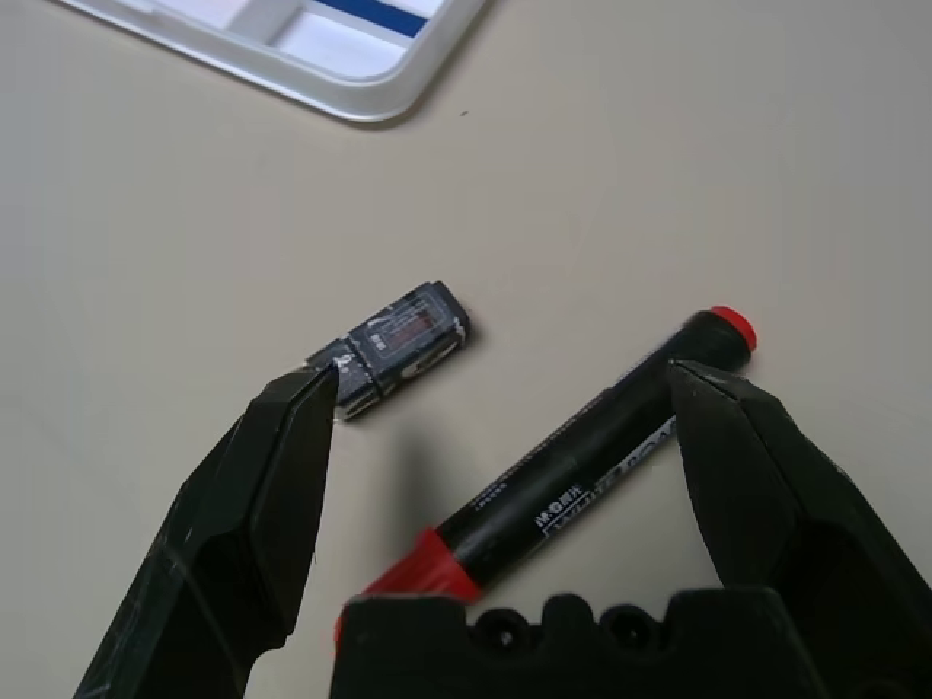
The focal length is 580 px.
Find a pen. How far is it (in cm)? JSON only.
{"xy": [583, 465], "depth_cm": 13.4}
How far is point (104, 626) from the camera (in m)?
0.133
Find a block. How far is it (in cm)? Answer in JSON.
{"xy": [401, 338], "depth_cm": 14.8}
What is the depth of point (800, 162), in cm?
16.7
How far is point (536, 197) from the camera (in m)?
0.168
